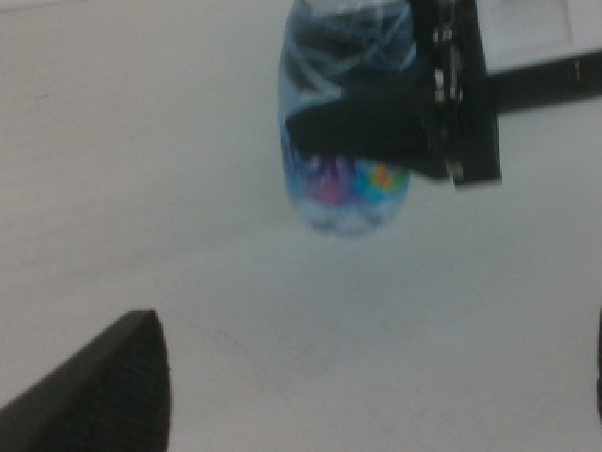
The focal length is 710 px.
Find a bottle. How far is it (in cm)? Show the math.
Location: (347, 35)
Opposite edges: (281, 58), (409, 65)
Size in pixels = √((409 - 281)² + (65 - 58)²) = 128 px
Real size ≈ 5.4 cm
Distance from the camera = focal length · real size / size in pixels = 710 · 5.4 / 128 = 30.0 cm
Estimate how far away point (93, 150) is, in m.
0.455
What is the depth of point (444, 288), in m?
0.398
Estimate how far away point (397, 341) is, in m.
0.370
